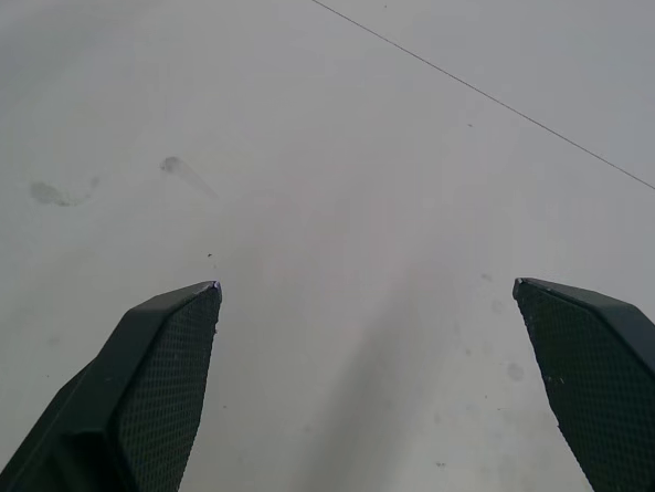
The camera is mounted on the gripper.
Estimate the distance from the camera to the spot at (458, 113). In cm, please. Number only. 23.2
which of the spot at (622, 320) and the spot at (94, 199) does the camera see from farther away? spot at (94, 199)
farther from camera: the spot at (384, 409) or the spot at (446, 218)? spot at (446, 218)
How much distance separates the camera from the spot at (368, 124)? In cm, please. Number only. 21.7
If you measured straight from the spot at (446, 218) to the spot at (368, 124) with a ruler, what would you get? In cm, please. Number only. 6.1
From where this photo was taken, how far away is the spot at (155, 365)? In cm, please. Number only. 6.6
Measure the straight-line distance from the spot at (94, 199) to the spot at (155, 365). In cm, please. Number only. 13.0
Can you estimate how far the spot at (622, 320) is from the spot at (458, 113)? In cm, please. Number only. 18.1
